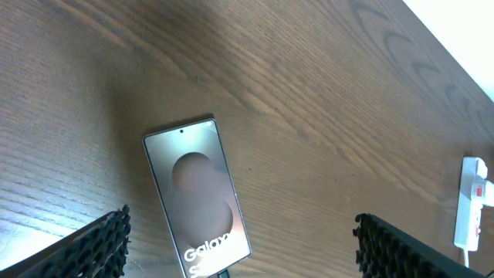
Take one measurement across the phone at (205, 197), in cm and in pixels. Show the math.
Actual size ~ 7.7 cm
Edge pixels: (164, 210), (234, 189)
Size in the image = sqrt((234 - 164)**2 + (210 - 189)**2) = 73 px
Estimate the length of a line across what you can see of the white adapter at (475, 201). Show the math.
Actual size ~ 20.4 cm
Edge pixels: (470, 250), (480, 158)
Size in the image = sqrt((480 - 470)**2 + (250 - 158)**2) = 93 px
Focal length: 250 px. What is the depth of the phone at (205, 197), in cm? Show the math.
Depth = focal length * actual size / size in the image = 250 * 7.7 / 73 = 26.4 cm
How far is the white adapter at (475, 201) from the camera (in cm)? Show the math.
Depth = focal length * actual size / size in the image = 250 * 20.4 / 93 = 54.8 cm
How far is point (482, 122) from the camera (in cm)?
66.2
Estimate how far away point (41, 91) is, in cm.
20.8
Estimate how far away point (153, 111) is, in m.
0.253
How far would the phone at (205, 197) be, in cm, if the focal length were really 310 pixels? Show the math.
Depth = focal length * actual size / size in the image = 310 * 7.7 / 73 = 32.7 cm
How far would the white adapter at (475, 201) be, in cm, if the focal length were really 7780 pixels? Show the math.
Depth = focal length * actual size / size in the image = 7780 * 20.4 / 93 = 1706.6 cm
